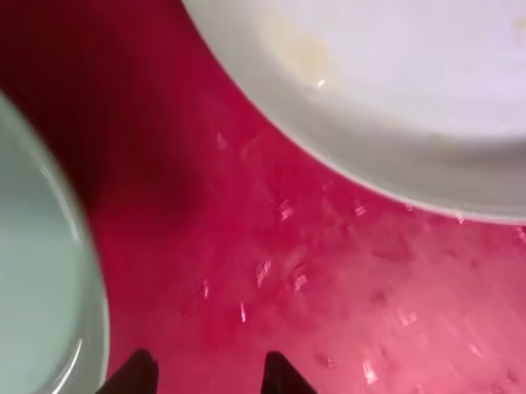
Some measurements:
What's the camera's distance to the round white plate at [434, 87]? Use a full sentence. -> By my estimate, the round white plate at [434, 87] is 106 mm from the camera.
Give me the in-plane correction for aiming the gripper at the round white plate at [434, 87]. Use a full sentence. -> Lining the jaws up with the round white plate at [434, 87] requires a translation of 61 mm to the right and 60 mm up.
